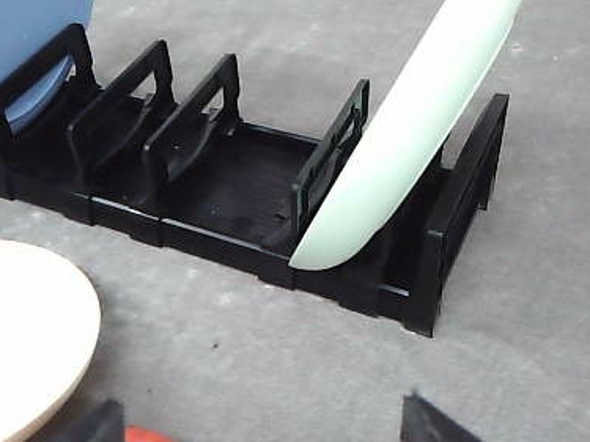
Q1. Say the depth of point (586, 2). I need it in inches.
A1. Roughly 23.6 inches.

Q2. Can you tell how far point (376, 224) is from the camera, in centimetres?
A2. Roughly 31.6 centimetres.

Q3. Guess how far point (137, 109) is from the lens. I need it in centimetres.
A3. Roughly 51.1 centimetres.

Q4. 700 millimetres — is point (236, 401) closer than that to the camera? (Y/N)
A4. Y.

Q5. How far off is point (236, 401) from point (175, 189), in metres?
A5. Roughly 0.149 metres.

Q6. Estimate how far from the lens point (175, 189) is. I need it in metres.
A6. Roughly 0.447 metres.

